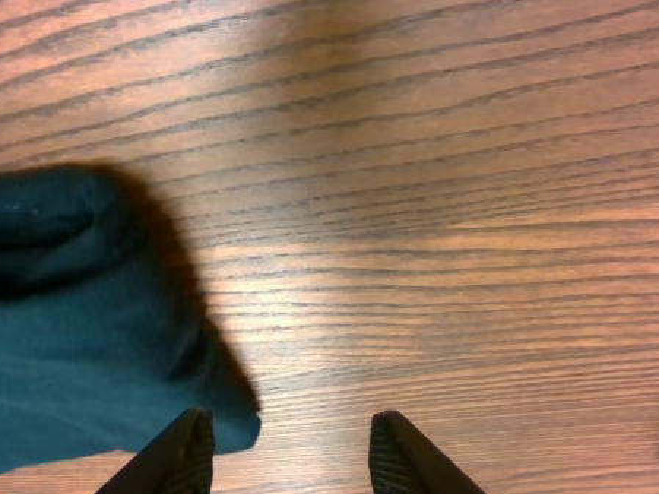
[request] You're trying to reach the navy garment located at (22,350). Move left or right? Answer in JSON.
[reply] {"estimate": "left"}
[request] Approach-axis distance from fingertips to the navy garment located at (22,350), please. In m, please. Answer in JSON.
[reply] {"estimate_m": 0.086}
